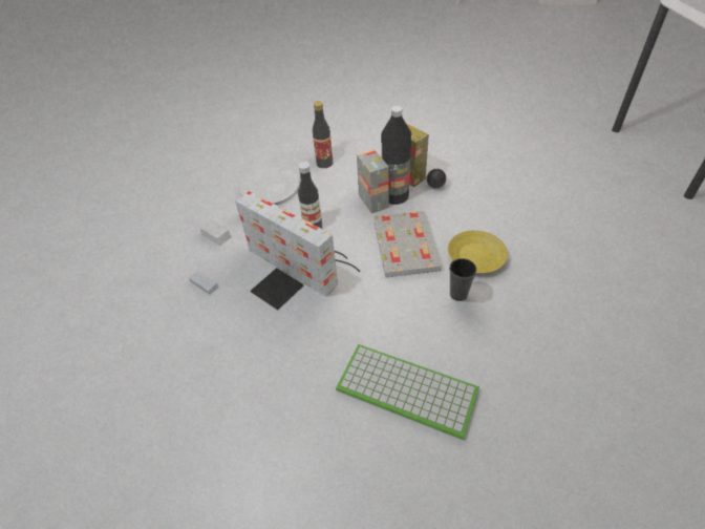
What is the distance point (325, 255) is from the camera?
1.24m

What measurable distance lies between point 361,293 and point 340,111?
922mm

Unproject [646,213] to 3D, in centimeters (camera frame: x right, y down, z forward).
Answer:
(88.3, -15.3, 149.0)

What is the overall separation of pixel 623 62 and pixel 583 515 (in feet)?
6.25

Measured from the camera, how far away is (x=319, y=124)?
1600mm

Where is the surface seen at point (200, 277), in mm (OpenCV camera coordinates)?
(-421, 36, 1381)

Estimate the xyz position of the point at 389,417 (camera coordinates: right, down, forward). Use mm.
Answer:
(83, 338, 1101)

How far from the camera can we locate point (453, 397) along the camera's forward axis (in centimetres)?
111.0

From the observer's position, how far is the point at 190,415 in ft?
3.70

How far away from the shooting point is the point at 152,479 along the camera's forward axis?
1.04 meters

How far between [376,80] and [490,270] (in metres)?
1.14

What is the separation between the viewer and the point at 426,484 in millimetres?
1002

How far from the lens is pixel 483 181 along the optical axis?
5.347 ft

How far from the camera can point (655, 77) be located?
6.607ft

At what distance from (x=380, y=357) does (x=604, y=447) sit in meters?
0.51

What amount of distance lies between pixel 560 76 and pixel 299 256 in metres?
1.47

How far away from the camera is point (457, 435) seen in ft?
3.45
